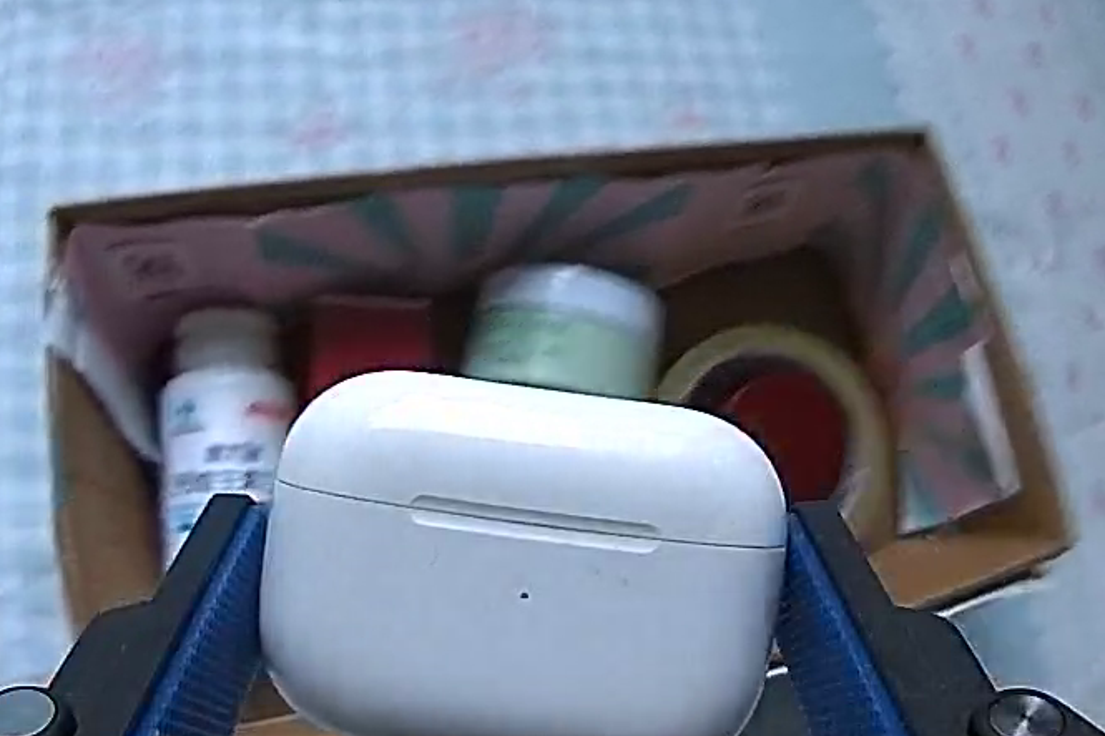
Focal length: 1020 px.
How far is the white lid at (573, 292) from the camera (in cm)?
35.2
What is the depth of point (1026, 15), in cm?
51.5
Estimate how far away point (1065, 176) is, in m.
0.476
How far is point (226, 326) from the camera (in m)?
0.340
